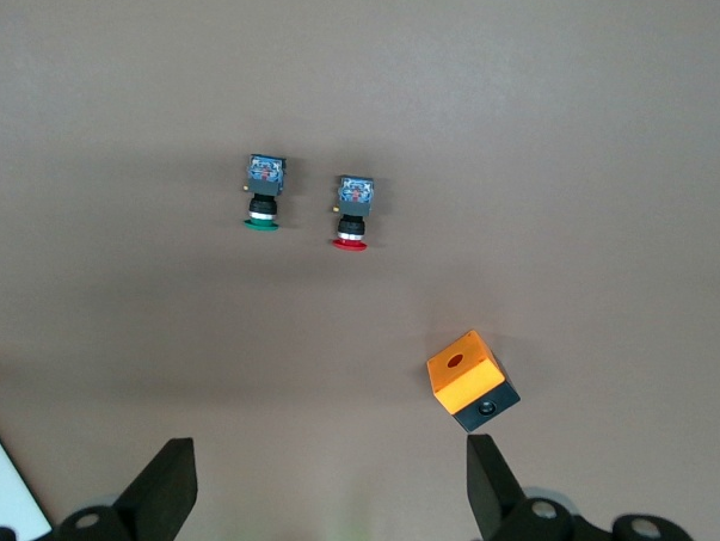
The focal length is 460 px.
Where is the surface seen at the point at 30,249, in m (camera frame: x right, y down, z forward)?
(-0.388, -0.025, 0.541)

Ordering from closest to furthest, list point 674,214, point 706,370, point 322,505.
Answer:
point 674,214 → point 706,370 → point 322,505

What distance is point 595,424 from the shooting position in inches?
23.38

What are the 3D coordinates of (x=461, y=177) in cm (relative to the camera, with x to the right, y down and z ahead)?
(11.1, -10.1, 50.3)

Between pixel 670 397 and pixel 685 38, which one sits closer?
pixel 685 38

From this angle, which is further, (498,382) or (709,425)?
(709,425)

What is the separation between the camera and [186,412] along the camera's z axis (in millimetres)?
604

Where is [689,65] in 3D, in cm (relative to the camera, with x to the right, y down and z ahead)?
(33.2, -20.7, 46.2)

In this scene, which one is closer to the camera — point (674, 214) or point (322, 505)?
point (674, 214)

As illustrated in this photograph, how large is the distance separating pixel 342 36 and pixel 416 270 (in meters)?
0.259

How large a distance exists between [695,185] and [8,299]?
0.807 m

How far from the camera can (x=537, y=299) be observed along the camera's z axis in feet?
1.782

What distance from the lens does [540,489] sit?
24.74 inches

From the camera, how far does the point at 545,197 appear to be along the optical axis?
1.662ft

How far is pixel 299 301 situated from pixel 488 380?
9.19 inches

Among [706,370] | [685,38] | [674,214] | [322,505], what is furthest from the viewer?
[322,505]

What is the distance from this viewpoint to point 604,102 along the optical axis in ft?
1.557

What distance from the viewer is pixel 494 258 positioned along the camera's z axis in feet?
1.736

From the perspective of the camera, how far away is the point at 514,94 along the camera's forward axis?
1.561 ft

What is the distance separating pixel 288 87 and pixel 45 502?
0.666 metres

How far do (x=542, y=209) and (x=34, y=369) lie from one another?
0.657 meters

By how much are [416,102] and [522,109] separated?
0.111 m

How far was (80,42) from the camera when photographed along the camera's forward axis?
0.471 m
